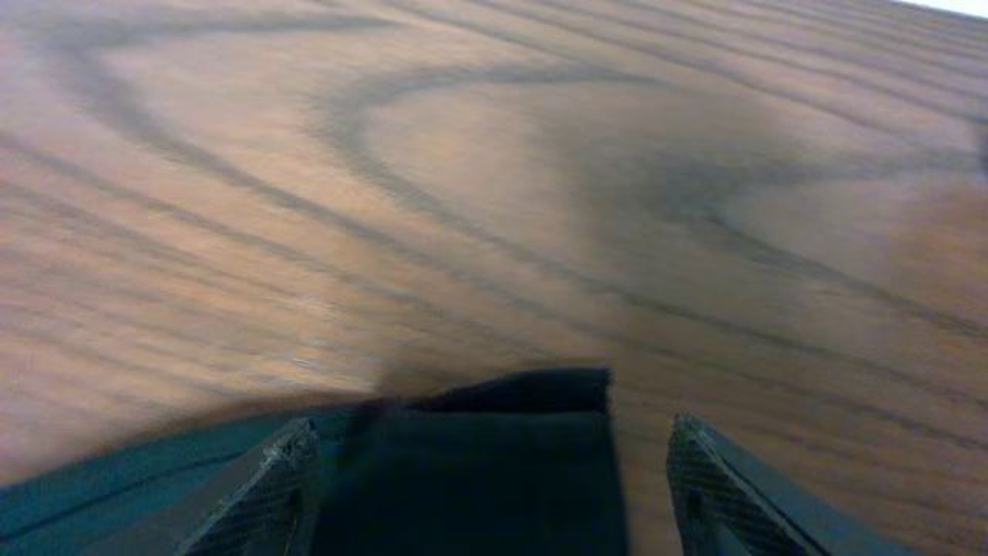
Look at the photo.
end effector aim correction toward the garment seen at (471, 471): 4 millimetres left, then 18 millimetres down
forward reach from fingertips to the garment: 14 millimetres
